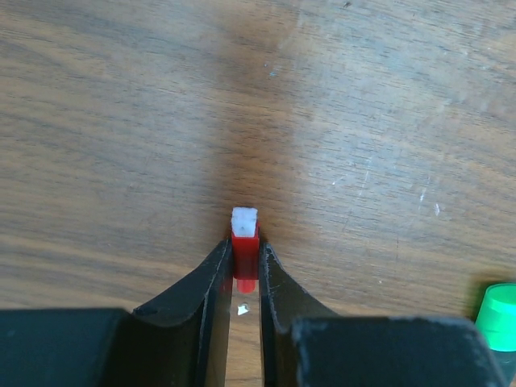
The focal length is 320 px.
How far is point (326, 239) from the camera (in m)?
0.149
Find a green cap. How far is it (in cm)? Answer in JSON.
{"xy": [497, 314], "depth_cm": 15.1}
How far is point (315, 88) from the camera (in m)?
0.118
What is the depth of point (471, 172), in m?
0.132
